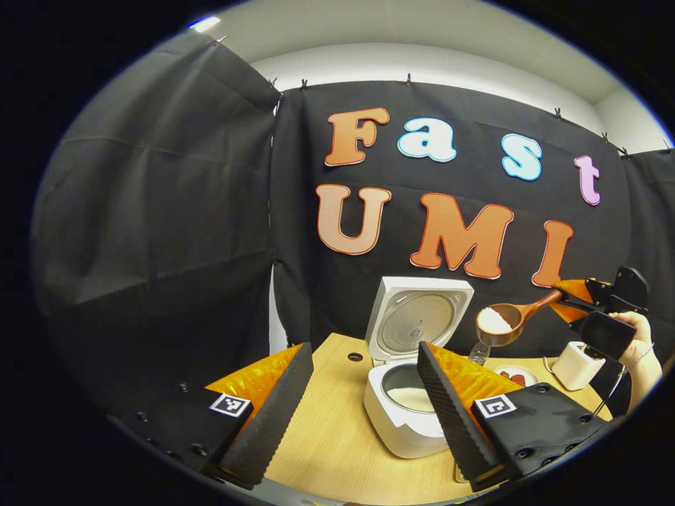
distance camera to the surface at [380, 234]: 841 mm
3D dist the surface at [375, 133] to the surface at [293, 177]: 428 mm
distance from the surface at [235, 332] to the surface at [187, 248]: 471 mm
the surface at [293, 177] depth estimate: 970 mm
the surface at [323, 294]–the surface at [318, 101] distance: 1075 mm
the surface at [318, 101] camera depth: 858 mm
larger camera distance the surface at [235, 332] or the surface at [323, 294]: the surface at [323, 294]
